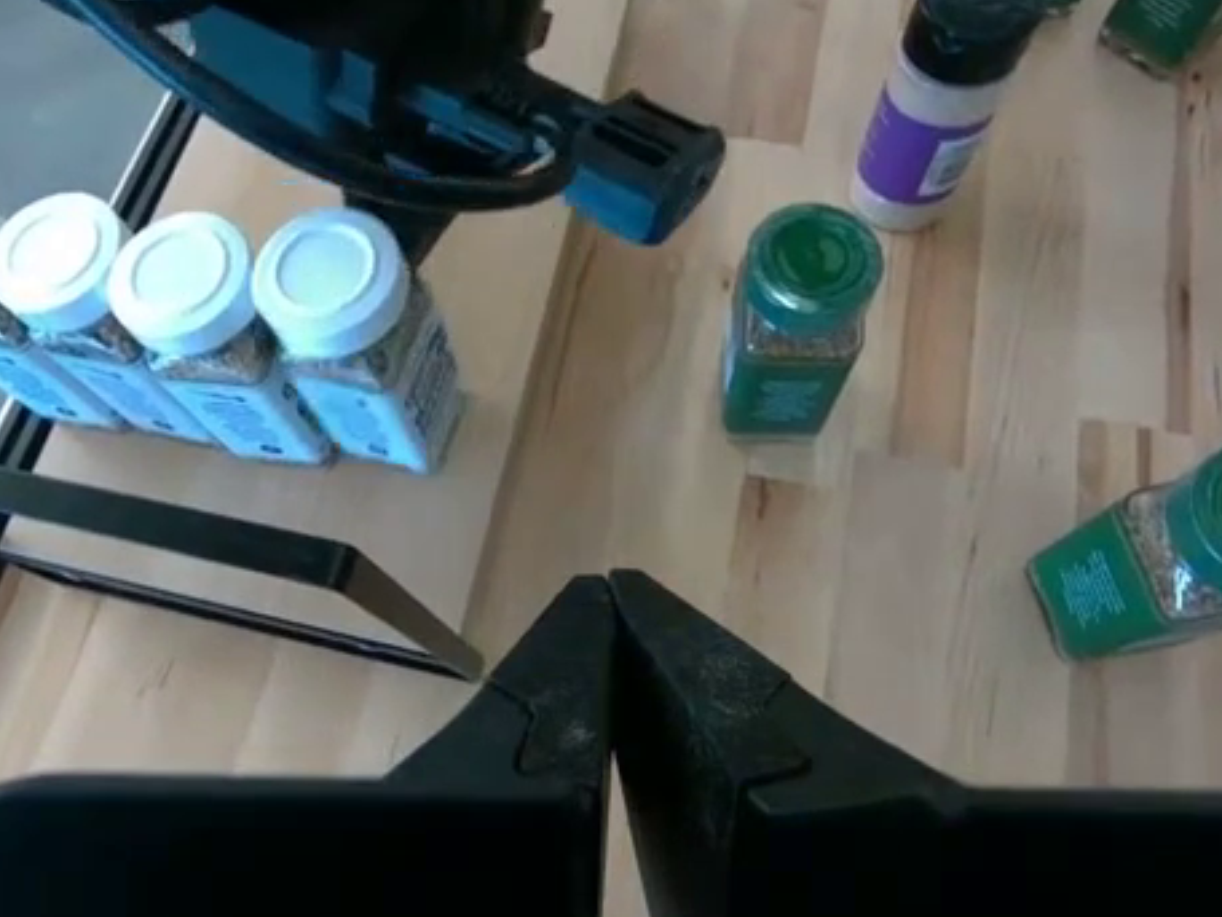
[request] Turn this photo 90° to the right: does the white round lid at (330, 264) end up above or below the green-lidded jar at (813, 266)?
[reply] above
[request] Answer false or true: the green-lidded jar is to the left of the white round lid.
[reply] false
